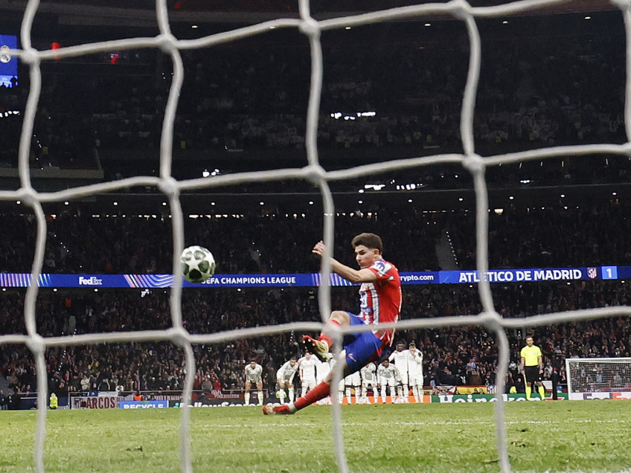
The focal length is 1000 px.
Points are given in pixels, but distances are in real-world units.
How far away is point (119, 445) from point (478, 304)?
2529cm

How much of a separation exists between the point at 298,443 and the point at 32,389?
70.6ft

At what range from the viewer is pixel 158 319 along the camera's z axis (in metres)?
31.4

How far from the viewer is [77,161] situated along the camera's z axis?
31107 millimetres

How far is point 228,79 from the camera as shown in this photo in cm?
3465

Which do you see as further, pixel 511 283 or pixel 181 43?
pixel 511 283

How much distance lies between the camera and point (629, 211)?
3229 cm

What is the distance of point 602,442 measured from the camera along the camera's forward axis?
685cm

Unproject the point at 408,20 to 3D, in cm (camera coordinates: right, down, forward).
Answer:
(310, -717, 3295)

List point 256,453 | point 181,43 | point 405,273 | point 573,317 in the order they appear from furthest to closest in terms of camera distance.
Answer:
point 405,273 > point 256,453 > point 181,43 > point 573,317

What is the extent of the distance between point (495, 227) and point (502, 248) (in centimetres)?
124

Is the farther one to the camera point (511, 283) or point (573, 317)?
point (511, 283)

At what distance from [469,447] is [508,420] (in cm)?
459

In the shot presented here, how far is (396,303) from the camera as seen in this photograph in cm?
765

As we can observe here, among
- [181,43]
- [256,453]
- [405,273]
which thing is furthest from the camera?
[405,273]

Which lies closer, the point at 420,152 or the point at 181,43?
the point at 181,43

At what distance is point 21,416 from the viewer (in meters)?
15.3

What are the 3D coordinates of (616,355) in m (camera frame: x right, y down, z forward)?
(8.51, 3.38, 28.09)

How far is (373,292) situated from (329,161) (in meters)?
25.1

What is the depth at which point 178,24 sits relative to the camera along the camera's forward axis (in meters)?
33.6

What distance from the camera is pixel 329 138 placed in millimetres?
32817

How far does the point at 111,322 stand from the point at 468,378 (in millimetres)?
11429

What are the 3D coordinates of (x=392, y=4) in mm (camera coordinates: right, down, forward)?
(2483, -7499, 32022)
